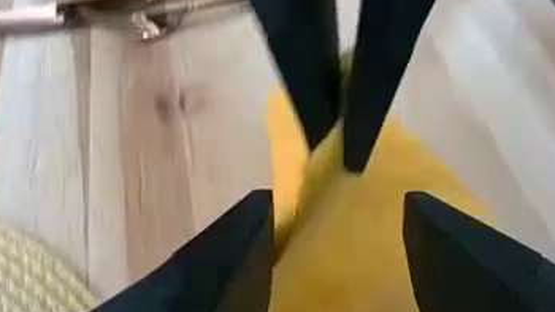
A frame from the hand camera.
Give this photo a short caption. Black gripper over a yellow cloth on wood
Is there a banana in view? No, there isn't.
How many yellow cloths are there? There is one yellow cloth.
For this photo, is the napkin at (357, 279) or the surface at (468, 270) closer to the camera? surface at (468, 270)
